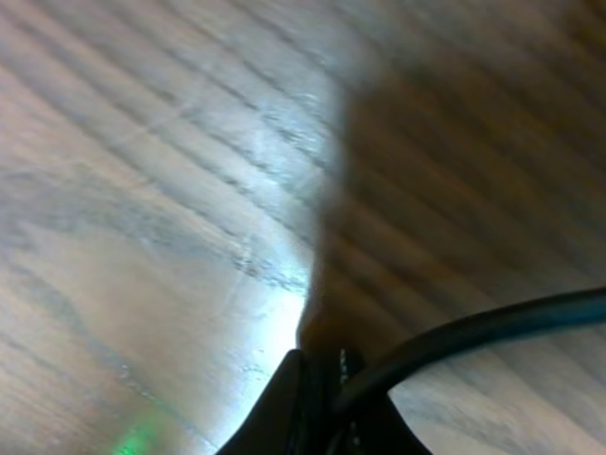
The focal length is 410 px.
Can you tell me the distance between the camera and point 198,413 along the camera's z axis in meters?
0.117

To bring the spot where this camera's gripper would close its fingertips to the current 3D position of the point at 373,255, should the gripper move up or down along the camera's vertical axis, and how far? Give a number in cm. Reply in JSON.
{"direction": "up", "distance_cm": 2.8}

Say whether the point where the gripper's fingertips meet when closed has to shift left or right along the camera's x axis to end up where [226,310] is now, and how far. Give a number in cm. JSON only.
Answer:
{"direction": "left", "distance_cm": 2.3}

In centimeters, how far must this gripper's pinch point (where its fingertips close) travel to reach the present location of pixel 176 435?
6.0

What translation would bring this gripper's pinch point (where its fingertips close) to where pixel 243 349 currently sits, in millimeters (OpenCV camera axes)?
(-19, -4, 6)

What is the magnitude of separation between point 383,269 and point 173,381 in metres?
0.069

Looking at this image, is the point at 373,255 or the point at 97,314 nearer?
the point at 373,255

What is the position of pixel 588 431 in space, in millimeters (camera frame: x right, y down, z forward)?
(62, 44, 84)

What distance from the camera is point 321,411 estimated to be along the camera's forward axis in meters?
0.077

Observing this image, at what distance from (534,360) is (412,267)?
0.032 meters

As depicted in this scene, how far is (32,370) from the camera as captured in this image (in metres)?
0.129

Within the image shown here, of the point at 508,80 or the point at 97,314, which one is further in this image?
the point at 97,314

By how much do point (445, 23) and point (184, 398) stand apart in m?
0.110

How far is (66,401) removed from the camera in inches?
5.20

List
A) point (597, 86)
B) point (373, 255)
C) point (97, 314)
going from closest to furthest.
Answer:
1. point (597, 86)
2. point (373, 255)
3. point (97, 314)

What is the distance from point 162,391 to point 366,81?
9.9cm

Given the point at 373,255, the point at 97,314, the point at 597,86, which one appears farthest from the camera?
the point at 97,314

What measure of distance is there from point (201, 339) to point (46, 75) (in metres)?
0.066

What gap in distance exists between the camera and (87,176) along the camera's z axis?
0.294 feet

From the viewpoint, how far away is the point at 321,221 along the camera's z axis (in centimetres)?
7.9

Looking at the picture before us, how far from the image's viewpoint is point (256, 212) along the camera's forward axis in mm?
82

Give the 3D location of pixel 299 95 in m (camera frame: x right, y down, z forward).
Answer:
(0.000, -0.022, 0.070)

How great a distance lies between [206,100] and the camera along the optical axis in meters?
0.075

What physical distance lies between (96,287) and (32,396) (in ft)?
0.203

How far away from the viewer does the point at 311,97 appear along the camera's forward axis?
69 millimetres

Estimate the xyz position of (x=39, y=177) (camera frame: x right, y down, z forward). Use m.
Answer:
(-0.058, -0.011, 0.093)

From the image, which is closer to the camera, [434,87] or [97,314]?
[434,87]
